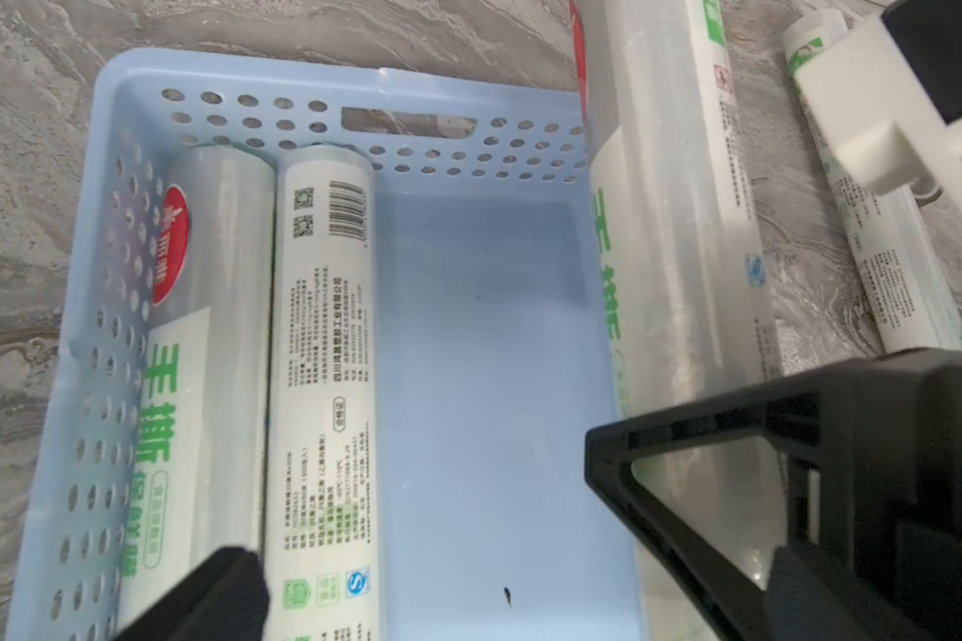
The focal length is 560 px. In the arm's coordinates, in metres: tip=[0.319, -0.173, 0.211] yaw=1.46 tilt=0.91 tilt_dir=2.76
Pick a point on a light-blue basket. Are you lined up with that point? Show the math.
Light-blue basket: at (337, 83)
Going straight down, the gripper lands at: (386, 540)
Gap right in the image ≈ -0.047 m
Gap up in the image ≈ 0.176 m
Image right, in the arm's axes = (cos(yaw), sin(yaw)) = (cos(1.46), sin(1.46)) = (0.111, 0.994)
Image up, in the arm's axes = (-sin(yaw), cos(yaw)) = (-0.994, 0.111)
Move = gap right × image right + gap up × image up = -0.047 × (0.111, 0.994) + 0.176 × (-0.994, 0.111) = (-0.180, -0.027) m
New position = tip + move = (0.319, -0.173) + (-0.180, -0.027) = (0.139, -0.200) m
Distance to move = √((-0.180)² + (-0.027)²) = 0.182 m
Lined up (within 0.02 m)? 0.182 ≥ 0.02, so no
